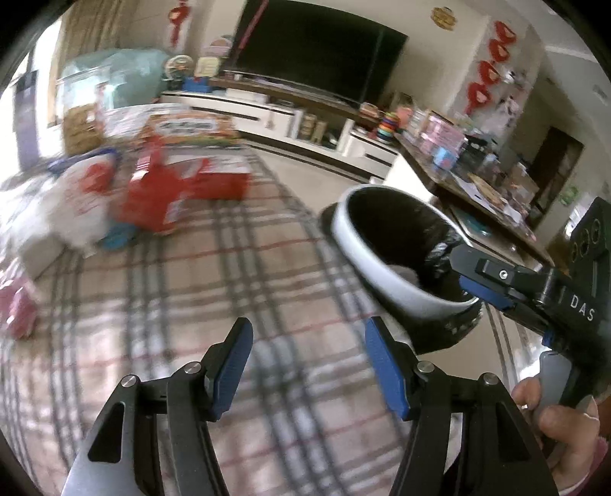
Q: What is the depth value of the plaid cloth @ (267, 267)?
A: roughly 18.4 centimeters
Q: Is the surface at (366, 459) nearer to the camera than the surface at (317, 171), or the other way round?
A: the surface at (366, 459)
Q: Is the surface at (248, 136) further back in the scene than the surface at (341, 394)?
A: yes
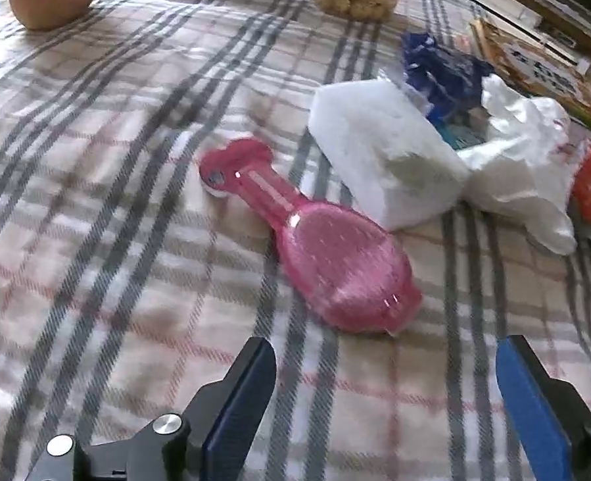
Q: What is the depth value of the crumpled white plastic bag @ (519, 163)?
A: roughly 15.0 centimeters
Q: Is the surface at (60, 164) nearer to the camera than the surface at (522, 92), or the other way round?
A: the surface at (60, 164)
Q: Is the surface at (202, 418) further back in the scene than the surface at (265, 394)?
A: no
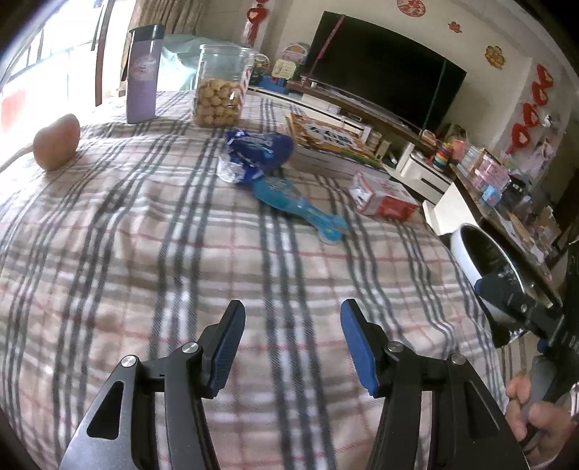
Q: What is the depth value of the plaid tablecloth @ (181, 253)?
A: roughly 15.1 centimeters
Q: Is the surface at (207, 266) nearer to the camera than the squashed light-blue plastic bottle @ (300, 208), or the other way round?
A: the surface at (207, 266)
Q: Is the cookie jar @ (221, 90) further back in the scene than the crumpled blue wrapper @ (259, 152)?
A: yes
